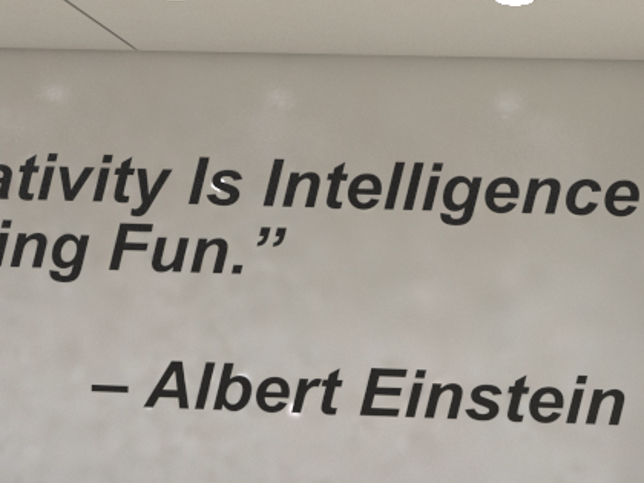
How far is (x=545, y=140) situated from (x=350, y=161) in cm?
119

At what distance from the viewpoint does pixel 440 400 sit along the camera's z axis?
8.21 m

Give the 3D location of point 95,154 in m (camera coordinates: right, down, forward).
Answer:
(-1.39, -0.54, 8.57)

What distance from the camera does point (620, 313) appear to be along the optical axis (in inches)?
318

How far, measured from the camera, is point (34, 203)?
28.2ft

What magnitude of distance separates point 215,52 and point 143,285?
1.50 meters

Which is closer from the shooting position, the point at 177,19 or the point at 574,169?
the point at 177,19

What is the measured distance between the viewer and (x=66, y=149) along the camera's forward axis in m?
8.59

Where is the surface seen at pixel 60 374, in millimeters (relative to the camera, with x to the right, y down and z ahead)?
(-1619, 832, 8527)

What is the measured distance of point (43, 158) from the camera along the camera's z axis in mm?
8604

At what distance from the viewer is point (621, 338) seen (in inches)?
318

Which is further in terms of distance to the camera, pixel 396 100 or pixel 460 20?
pixel 396 100

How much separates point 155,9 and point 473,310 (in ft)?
8.49

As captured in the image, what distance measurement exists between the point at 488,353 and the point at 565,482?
906 millimetres

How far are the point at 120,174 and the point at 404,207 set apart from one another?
177 centimetres

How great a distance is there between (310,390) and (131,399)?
3.68 ft

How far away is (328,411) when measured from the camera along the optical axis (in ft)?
27.2

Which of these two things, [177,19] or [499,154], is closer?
[177,19]

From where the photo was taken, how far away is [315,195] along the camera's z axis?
8.37m

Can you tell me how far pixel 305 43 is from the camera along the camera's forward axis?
8.03m

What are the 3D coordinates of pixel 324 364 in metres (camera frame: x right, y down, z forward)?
(0.02, 0.75, 8.31)
